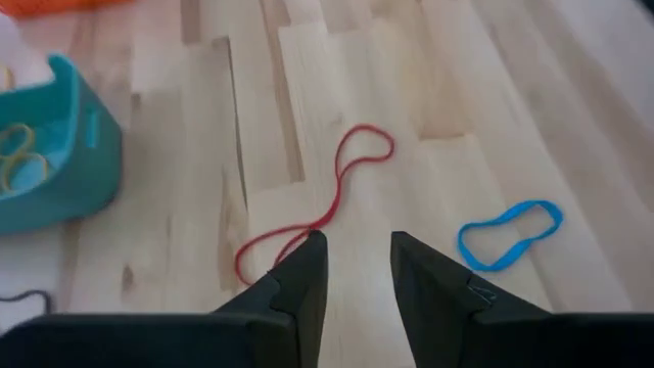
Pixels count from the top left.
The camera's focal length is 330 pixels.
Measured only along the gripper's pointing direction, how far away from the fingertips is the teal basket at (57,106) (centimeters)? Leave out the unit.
15.6
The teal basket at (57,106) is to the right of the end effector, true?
no
